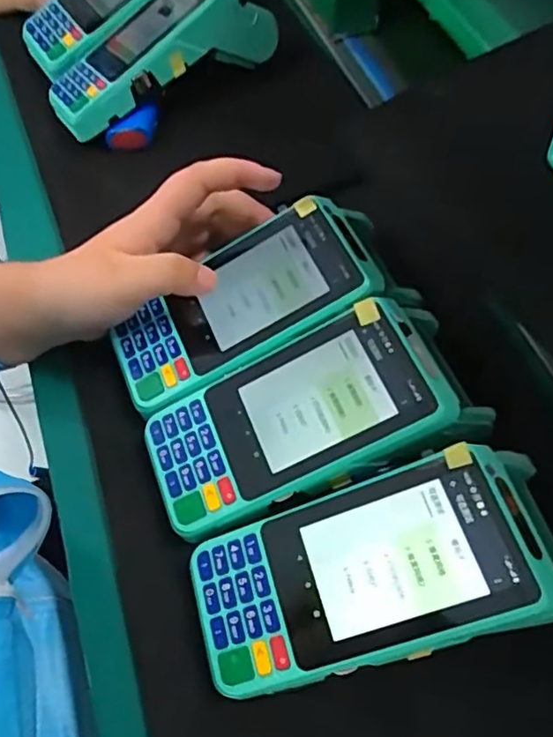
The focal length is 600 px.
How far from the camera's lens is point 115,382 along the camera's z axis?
35.2 cm

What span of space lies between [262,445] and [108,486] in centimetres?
10.1

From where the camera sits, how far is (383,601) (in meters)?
0.246

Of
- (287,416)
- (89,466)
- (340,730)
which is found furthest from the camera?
(89,466)

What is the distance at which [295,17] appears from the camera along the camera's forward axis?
0.576m

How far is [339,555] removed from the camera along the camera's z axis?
0.258 metres

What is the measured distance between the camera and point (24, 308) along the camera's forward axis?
33.7 centimetres

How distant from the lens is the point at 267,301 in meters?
0.328

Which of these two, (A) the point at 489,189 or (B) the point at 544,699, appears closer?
(B) the point at 544,699

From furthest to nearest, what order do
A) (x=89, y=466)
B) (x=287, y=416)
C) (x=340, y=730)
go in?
(x=89, y=466) → (x=287, y=416) → (x=340, y=730)

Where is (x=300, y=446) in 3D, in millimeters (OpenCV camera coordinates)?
(11, 39, 287)

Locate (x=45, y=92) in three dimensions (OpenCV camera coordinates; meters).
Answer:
(-0.188, -0.220, 0.496)

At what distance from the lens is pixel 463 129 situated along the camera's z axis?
325 mm

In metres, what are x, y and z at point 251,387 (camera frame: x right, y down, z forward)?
(-0.013, 0.011, 0.310)

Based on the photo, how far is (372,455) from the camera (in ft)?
0.921

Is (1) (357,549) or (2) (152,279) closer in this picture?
(1) (357,549)

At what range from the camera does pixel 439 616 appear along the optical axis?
0.765 feet

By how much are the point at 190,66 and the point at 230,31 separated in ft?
0.118

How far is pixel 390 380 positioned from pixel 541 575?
0.105m

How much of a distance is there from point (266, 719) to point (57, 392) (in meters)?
0.224

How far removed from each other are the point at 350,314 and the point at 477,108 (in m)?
0.116

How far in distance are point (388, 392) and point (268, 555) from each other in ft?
0.310

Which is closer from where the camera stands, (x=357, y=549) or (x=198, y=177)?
(x=357, y=549)
